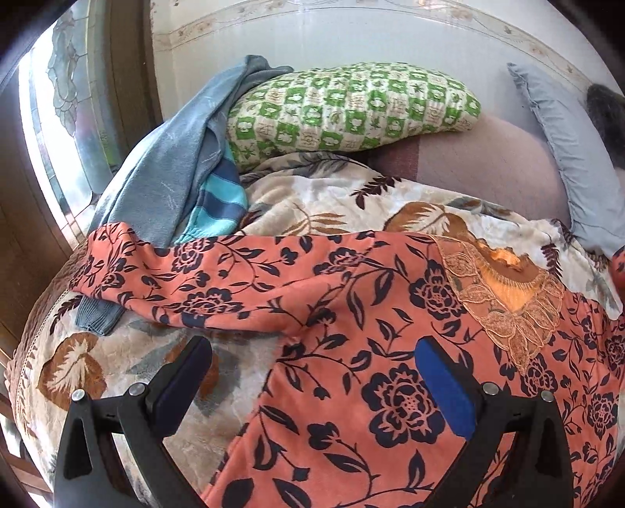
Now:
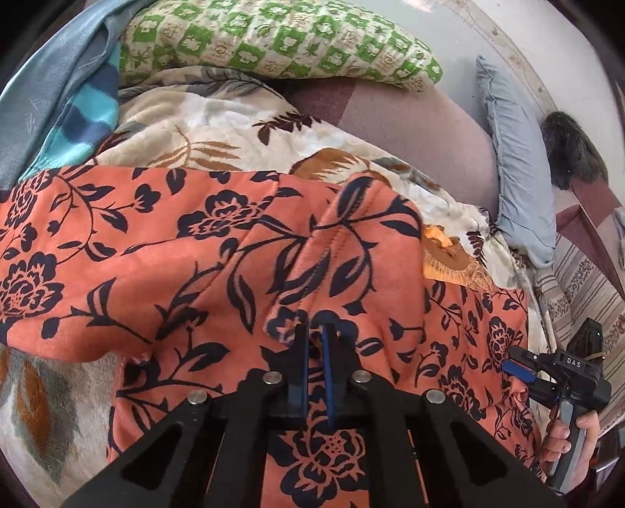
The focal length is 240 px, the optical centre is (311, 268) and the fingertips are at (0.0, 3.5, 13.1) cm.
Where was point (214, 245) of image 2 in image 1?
[337, 276]
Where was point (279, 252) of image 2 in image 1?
[376, 278]
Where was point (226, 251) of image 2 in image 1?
[345, 278]
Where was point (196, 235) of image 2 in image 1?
[326, 273]
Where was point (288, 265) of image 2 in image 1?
[382, 285]
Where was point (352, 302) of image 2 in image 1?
[431, 307]
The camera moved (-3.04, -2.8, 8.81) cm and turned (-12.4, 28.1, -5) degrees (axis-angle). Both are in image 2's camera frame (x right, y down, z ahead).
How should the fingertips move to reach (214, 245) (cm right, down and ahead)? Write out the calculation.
Same point in image 1: (337, 276)
Lens distortion: too large to triangulate
Estimated depth ~ 11.2 cm
Right of the camera ~ -4.8 cm
Down from the camera ~ -1.1 cm
From the fingertips = (right, down, depth) - fingertips = (-4.8, -1.1, 11.2) - (0.0, 3.5, 13.1) = (-4.8, -4.6, -1.9) cm
Between the fingers? no
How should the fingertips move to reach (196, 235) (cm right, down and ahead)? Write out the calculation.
Same point in image 1: (326, 273)
Lens distortion: too large to triangulate
Estimated depth ~ 11.7 cm
Right of the camera ~ -6.1 cm
Down from the camera ~ -1.7 cm
From the fingertips = (right, down, depth) - fingertips = (-6.1, -1.7, 11.7) - (0.0, 3.5, 13.1) = (-6.1, -5.2, -1.4) cm
Between the fingers? no
